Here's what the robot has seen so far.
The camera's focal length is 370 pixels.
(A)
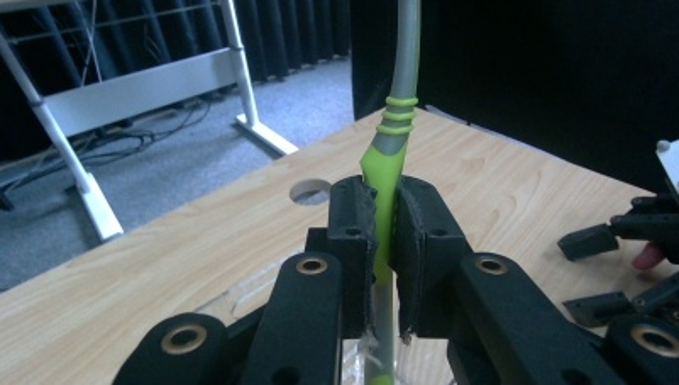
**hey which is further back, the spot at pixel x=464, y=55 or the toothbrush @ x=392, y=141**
the spot at pixel x=464, y=55

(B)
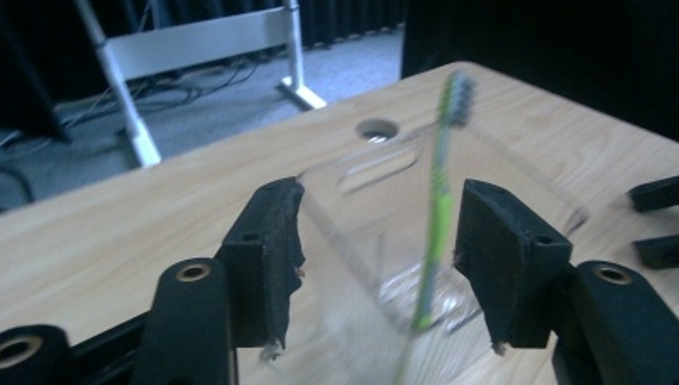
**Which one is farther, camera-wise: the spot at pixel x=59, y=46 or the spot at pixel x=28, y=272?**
the spot at pixel x=59, y=46

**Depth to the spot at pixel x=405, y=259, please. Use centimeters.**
roughly 27.8 centimeters

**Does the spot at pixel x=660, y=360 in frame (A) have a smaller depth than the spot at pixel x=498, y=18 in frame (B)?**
yes

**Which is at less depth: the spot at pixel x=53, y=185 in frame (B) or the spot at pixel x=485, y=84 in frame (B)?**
the spot at pixel x=485, y=84 in frame (B)

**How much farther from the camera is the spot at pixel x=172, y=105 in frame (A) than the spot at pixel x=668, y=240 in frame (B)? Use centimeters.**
180.7 centimeters

